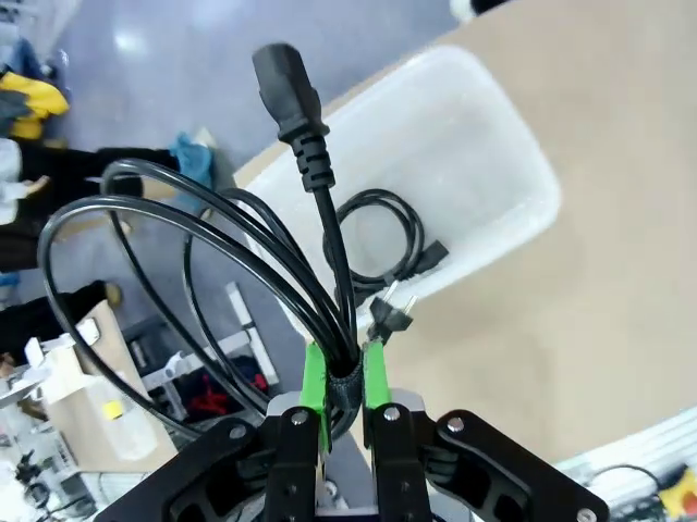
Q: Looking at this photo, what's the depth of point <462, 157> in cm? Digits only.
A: 45.7
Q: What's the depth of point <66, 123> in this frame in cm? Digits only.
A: 229.1
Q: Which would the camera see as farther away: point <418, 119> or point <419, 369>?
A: point <419, 369>
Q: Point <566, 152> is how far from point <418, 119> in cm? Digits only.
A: 18.8
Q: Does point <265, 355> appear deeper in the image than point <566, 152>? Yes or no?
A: yes
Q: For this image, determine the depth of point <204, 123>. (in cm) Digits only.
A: 173.9
